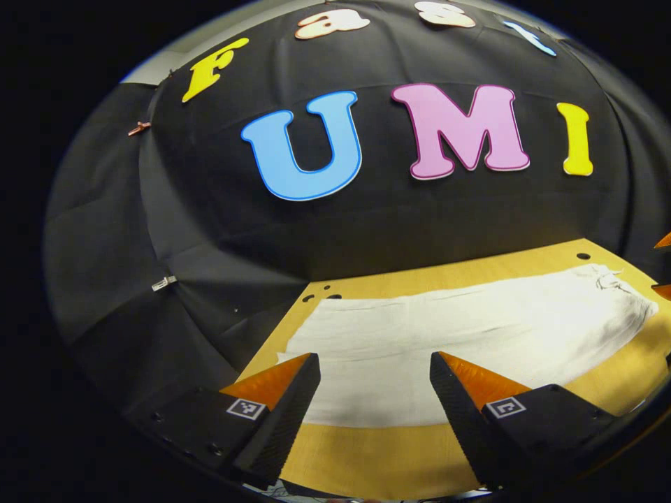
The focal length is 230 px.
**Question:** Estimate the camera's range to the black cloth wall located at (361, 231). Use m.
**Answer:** 0.638

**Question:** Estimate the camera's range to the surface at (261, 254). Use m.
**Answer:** 0.762

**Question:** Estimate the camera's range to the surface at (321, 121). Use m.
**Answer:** 0.479

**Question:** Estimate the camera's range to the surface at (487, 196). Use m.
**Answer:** 0.478

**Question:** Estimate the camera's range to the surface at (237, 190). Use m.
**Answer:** 0.619

